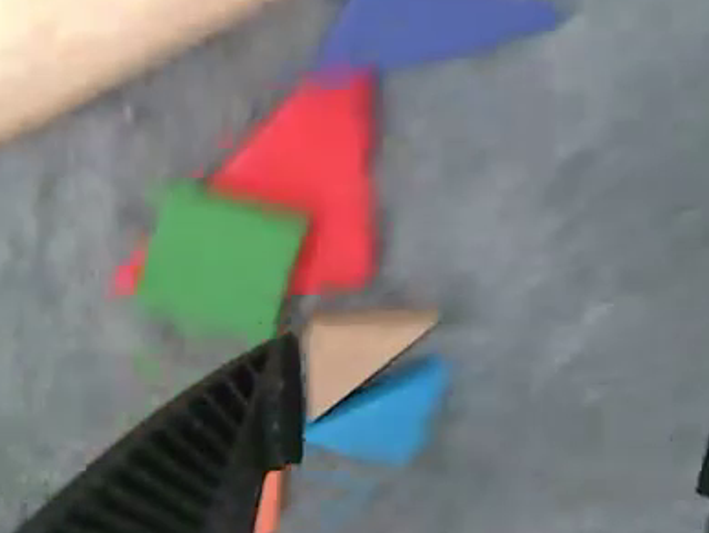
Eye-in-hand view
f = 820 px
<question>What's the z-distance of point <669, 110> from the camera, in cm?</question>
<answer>Approx. 21.3 centimeters.</answer>
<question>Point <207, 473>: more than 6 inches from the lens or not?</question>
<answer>No.</answer>
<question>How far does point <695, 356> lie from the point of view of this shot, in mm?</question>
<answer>Approx. 242 millimeters.</answer>
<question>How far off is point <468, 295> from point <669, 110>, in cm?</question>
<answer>Approx. 7.2 centimeters.</answer>
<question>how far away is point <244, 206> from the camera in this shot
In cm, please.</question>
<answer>Approx. 20.4 centimeters.</answer>
